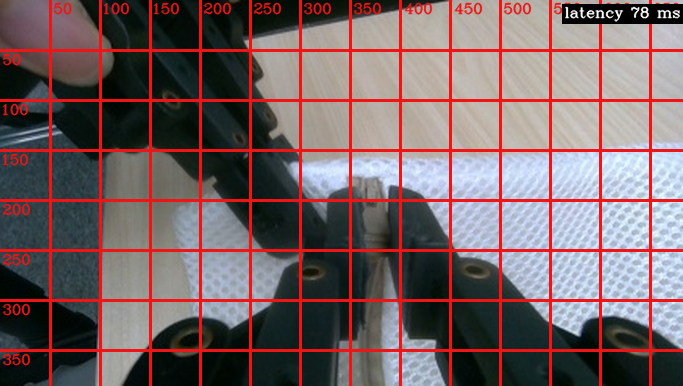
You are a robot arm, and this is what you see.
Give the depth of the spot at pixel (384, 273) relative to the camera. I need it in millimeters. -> 100 millimetres
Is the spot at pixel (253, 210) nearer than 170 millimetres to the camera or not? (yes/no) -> Yes
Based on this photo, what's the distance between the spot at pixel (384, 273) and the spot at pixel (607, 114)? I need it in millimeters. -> 211 millimetres
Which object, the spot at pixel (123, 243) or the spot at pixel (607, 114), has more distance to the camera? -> The spot at pixel (607, 114)
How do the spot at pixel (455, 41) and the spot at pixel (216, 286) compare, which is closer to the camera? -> The spot at pixel (216, 286)
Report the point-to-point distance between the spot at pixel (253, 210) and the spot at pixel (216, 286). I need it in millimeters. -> 56 millimetres
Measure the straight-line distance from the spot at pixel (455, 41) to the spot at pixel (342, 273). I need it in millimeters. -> 245 millimetres
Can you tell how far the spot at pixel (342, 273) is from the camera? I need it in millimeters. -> 73 millimetres
